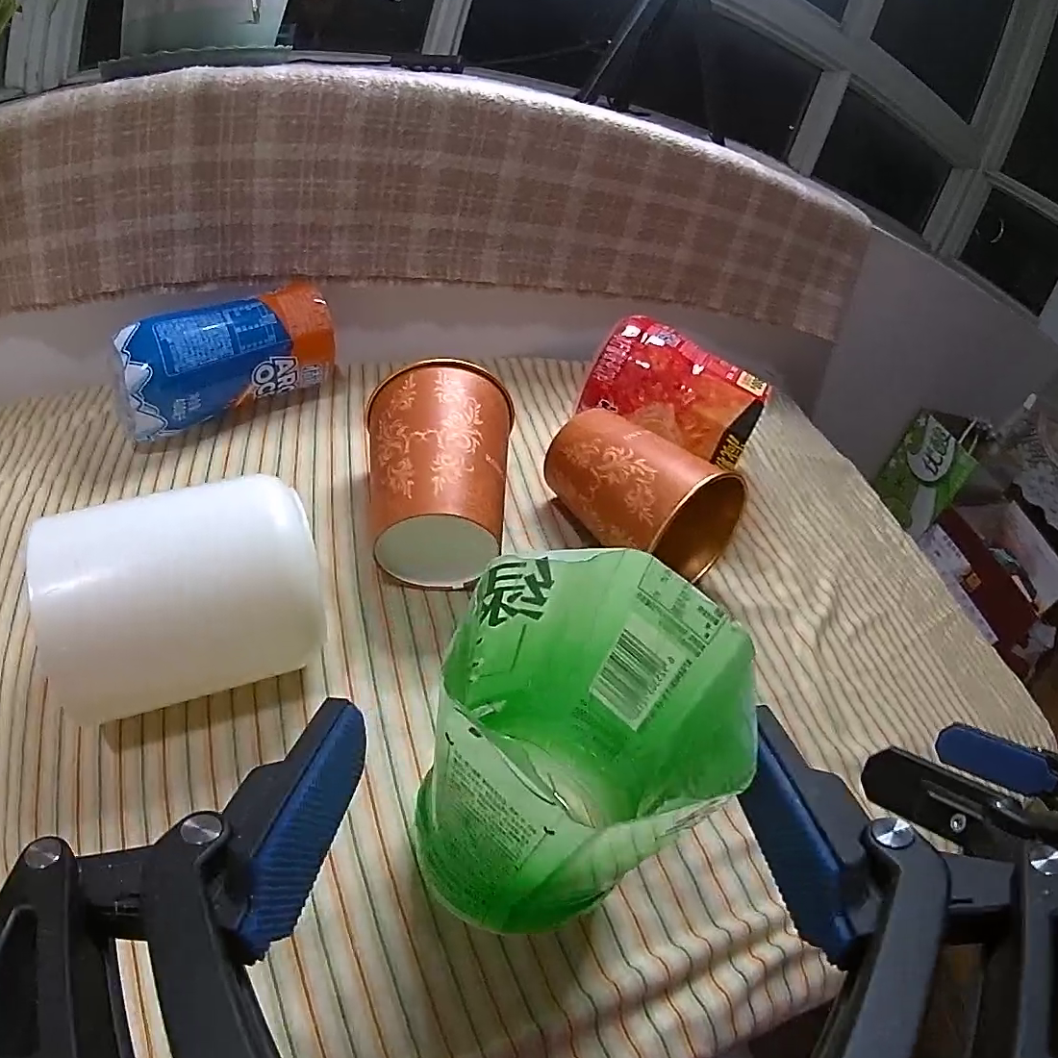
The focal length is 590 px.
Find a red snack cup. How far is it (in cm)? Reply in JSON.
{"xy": [672, 376], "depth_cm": 30.6}
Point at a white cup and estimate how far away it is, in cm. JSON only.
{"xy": [171, 592], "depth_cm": 15.1}
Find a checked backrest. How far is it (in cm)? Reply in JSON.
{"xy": [344, 190], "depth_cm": 28.0}
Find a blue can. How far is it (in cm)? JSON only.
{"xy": [219, 366], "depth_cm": 26.2}
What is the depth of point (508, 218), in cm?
33.1
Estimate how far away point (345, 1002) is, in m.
0.14
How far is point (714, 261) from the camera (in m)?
0.40
